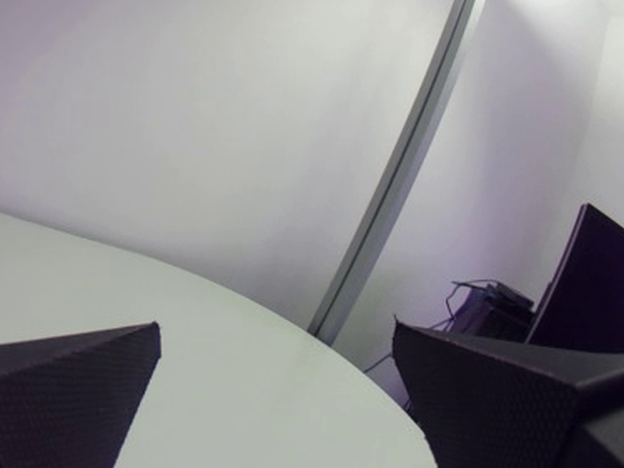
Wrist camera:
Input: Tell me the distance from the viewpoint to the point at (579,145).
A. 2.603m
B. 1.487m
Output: B
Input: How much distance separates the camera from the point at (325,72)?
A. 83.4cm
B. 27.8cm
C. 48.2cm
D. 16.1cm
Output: A
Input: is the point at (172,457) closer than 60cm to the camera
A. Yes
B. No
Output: A
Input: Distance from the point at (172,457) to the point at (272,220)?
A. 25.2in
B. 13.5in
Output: A
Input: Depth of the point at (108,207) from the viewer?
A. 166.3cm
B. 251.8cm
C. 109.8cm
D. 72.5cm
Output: D
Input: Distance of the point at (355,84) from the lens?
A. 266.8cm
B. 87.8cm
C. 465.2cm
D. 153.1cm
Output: B
